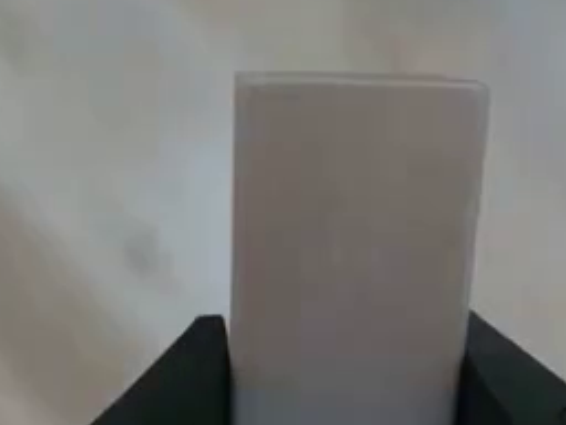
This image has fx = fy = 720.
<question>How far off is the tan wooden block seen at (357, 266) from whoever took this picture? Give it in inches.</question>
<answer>I'd say 3.4 in.</answer>
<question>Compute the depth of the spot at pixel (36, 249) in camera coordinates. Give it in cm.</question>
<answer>Around 22.7 cm.</answer>
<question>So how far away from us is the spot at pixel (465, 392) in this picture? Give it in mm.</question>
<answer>I'd estimate 79 mm.</answer>
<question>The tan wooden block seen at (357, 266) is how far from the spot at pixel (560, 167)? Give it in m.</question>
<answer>Approximately 0.196 m.</answer>
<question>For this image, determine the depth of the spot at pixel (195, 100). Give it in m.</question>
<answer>It's roughly 0.250 m from the lens.</answer>
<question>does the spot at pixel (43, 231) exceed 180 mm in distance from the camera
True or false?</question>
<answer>true</answer>
